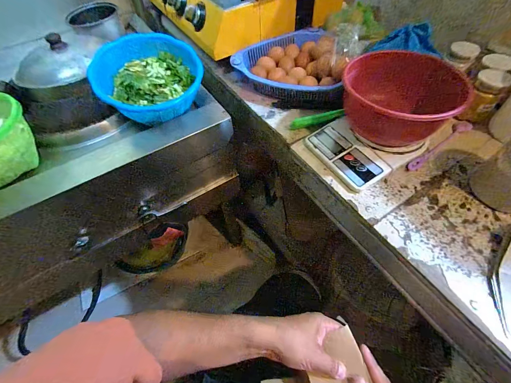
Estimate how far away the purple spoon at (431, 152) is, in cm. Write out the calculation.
Edge pixels: (406, 169), (469, 122)
Physical size parallel to the image plane ≈ 14.9 cm
Size in the image = √((469 - 406)² + (169 - 122)²) = 79 px
Focal length ≈ 240 px
Depth = focal length × physical size / size in the image = 240 × 14.9 / 79 = 45.3 cm
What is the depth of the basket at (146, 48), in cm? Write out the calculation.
Edge pixels: (86, 74), (203, 74)
Physical size parallel to the image plane ≈ 26.7 cm
Size in the image = 203 - 86 = 117 px
Depth = focal length × physical size / size in the image = 240 × 26.7 / 117 = 54.8 cm
